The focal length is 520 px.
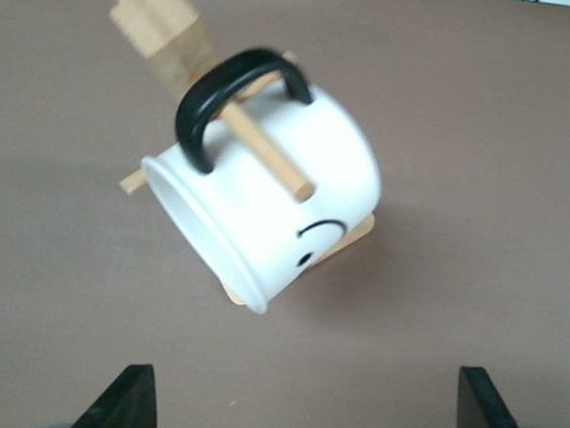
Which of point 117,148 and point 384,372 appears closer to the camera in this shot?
point 384,372

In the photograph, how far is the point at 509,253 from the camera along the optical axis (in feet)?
1.619

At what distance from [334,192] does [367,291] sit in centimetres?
28.5

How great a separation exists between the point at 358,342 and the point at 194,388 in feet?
0.530

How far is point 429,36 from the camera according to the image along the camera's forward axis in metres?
0.543

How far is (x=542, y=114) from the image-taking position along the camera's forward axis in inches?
20.26

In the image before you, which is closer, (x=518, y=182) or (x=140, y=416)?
(x=140, y=416)

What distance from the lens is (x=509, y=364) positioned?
1.558 feet

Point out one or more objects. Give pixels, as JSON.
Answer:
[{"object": "cup", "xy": [282, 196]}]

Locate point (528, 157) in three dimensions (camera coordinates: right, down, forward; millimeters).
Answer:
(252, -58, 508)

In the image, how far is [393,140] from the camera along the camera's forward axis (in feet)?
1.728

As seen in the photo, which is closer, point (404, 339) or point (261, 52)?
point (261, 52)

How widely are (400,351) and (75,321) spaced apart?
0.319 metres

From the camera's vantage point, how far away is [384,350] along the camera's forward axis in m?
0.491

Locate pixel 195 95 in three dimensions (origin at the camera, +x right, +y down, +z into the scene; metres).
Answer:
(-0.034, -0.047, 0.205)

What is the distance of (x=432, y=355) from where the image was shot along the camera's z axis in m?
0.485

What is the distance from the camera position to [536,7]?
537mm

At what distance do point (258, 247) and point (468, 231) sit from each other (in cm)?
34.1
